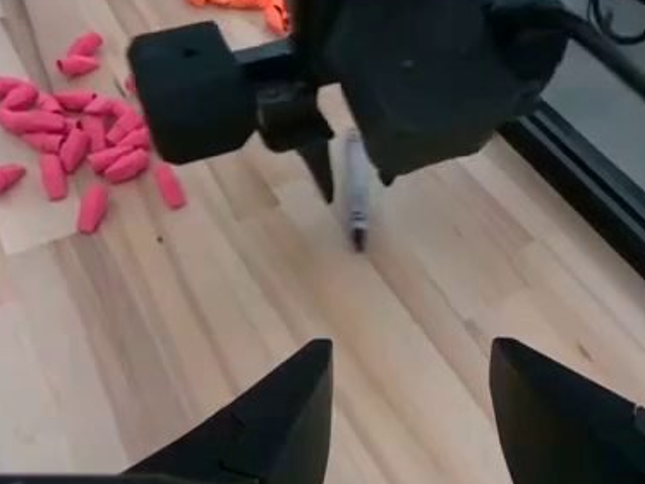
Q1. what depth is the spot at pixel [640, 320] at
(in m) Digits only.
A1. 0.282

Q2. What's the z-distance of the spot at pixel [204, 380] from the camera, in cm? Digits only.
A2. 25.4

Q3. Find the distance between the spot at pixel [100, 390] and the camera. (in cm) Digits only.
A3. 25.0

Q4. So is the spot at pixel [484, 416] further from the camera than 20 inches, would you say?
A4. no

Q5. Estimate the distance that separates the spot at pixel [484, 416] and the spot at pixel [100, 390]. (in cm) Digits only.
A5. 17.3

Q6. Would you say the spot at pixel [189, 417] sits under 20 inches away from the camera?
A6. yes

